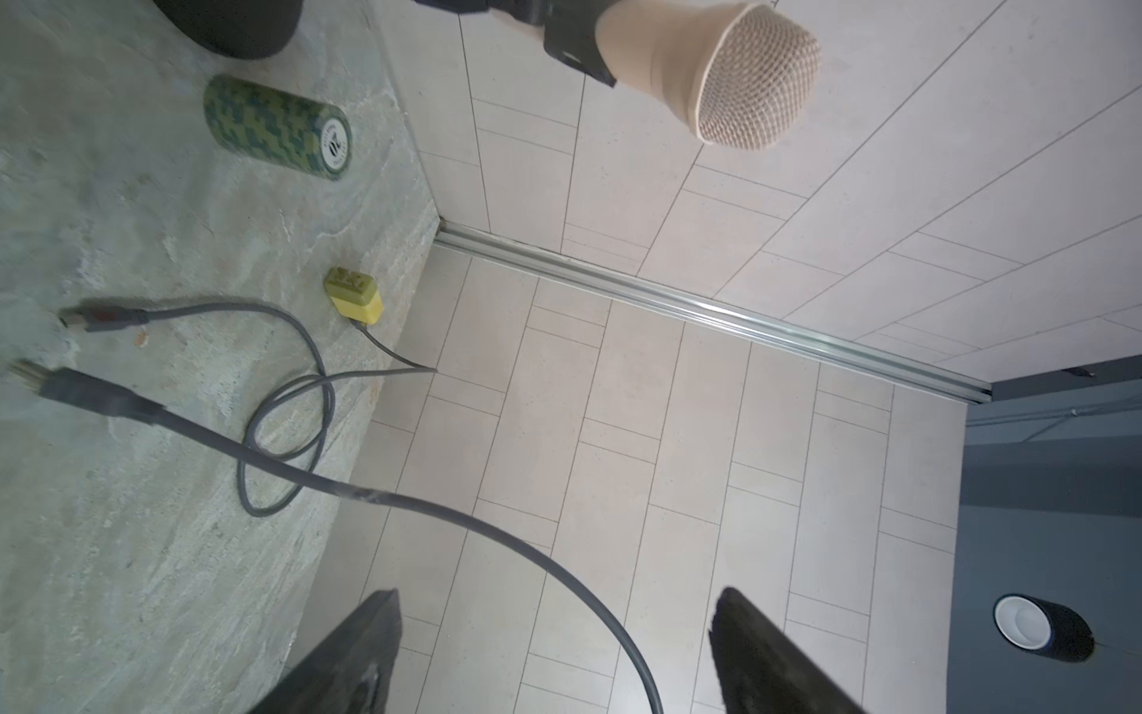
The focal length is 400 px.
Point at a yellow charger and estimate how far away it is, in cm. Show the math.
Pixel: (351, 288)
Edges: (346, 316), (360, 272)
Span in pixels = sqrt((360 - 346)^2 + (316 - 272)^2) = 46 px
True span ≈ 4.6 cm
Depth = focal length * true span / span in pixels = 400 * 4.6 / 46 = 40.0 cm
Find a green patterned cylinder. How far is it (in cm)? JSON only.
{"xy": [279, 127], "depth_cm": 22.3}
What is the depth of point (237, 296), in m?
0.277
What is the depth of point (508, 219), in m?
0.607
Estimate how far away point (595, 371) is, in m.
0.648
